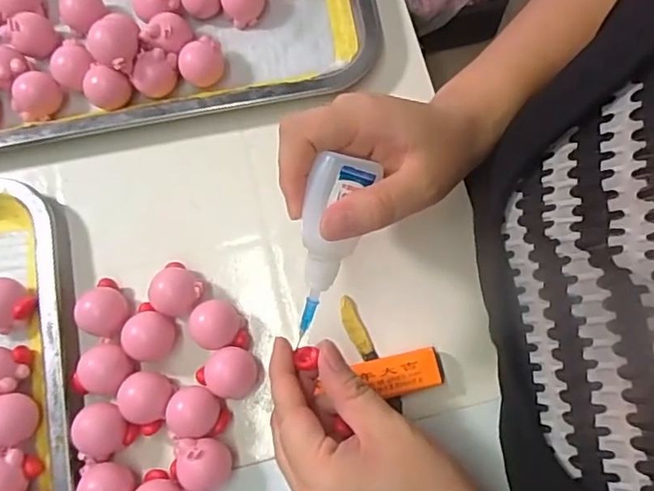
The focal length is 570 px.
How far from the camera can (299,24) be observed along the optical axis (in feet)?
1.372

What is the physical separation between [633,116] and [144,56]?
0.303 metres

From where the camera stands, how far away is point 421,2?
116.5 centimetres

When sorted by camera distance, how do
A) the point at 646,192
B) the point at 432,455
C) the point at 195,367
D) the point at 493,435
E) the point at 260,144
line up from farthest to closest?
the point at 260,144 → the point at 195,367 → the point at 493,435 → the point at 432,455 → the point at 646,192

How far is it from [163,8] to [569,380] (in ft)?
1.153

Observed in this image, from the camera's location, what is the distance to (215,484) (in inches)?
12.68

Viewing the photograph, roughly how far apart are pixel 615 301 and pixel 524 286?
47 mm

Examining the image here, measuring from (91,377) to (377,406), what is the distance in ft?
0.569

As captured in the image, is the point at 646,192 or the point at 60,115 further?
the point at 60,115

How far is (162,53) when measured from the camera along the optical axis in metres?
0.390

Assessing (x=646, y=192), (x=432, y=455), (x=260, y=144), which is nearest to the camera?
(x=646, y=192)

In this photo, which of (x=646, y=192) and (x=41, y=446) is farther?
(x=41, y=446)

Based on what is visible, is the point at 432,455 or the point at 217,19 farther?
the point at 217,19

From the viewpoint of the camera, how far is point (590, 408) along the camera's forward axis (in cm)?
23.2

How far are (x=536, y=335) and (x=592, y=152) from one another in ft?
0.282

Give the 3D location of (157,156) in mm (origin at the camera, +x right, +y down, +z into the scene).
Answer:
(-117, -62, 402)

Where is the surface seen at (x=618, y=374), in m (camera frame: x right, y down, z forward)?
(0.117, 0.051, 0.223)

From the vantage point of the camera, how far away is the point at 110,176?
40.1 centimetres

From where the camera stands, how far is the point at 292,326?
36.1cm

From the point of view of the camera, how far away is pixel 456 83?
333 mm

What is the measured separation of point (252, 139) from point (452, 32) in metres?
0.979

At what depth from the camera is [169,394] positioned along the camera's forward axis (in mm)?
344

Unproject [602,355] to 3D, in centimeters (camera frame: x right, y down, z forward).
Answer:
(11.3, 4.5, 23.0)
